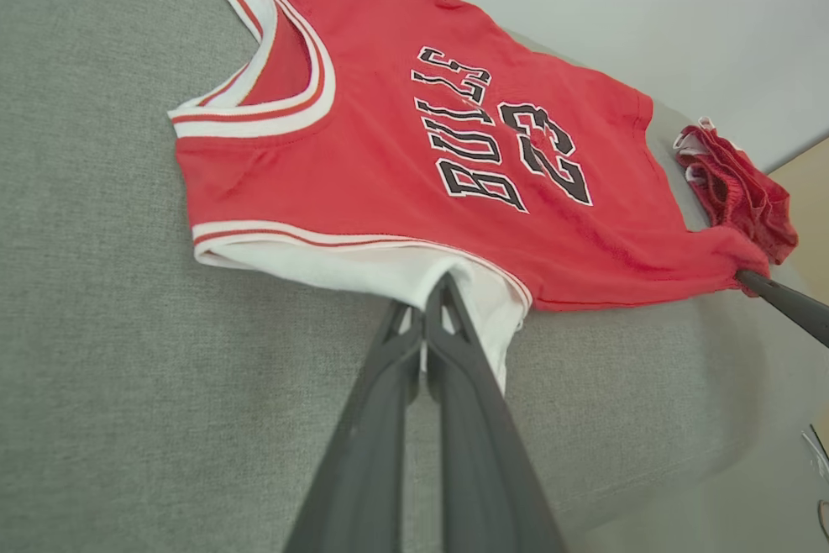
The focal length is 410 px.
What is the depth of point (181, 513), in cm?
13.9
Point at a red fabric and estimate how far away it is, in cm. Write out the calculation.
Position in the image: (742, 197)
Edge pixels: (690, 153), (793, 248)
Apparent size = sqrt((793 - 690)**2 + (248 - 153)**2) = 140 px
Actual size ~ 14.7 cm
Distance from the camera = focal length * actual size / apparent size = 410 * 14.7 / 140 = 43.0 cm
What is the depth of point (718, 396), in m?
0.319
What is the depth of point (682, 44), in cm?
73.8
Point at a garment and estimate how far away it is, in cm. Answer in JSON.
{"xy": [406, 152], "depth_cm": 24.1}
